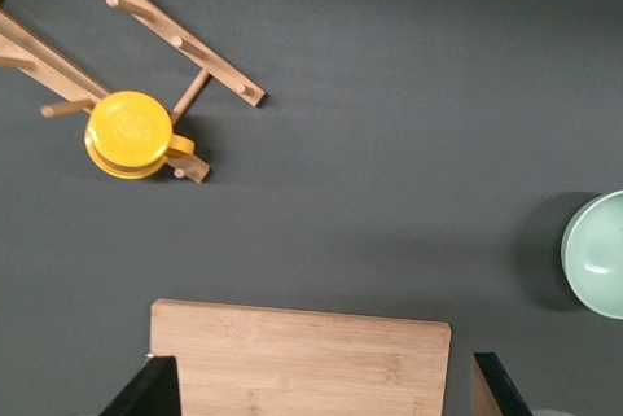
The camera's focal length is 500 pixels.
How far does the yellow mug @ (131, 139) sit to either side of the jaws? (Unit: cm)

left by 18.6

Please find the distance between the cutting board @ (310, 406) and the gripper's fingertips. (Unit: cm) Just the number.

43.7

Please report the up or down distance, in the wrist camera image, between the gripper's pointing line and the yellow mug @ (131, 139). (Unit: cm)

up by 8.8

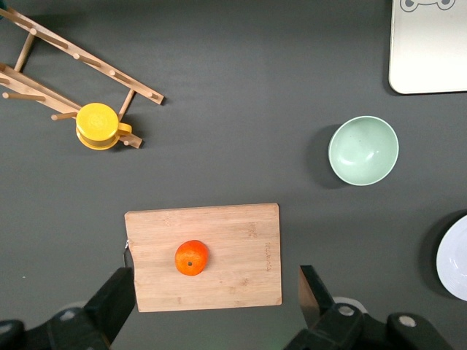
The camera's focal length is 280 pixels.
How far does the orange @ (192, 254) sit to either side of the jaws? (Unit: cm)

left by 7.8

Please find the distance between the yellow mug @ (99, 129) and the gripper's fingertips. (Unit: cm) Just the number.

41.3

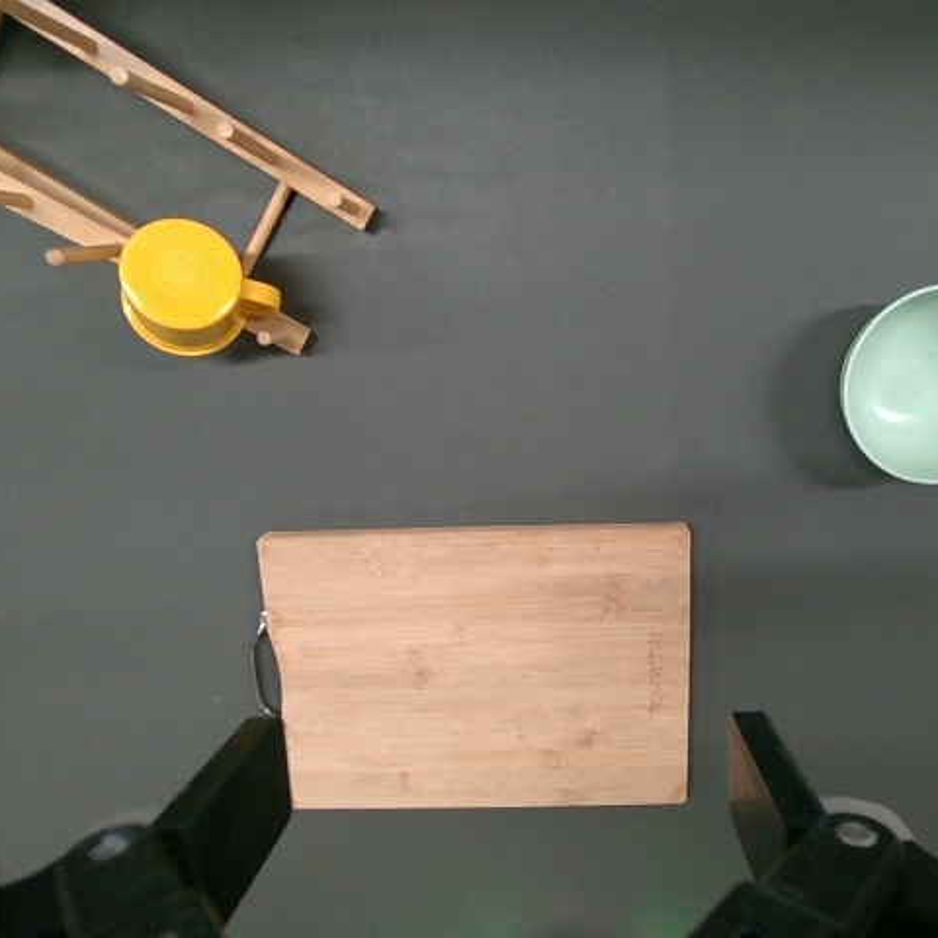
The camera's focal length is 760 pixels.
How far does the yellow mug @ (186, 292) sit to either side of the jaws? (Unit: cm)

left by 21.1

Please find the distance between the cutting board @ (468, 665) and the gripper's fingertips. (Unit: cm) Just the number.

44.5

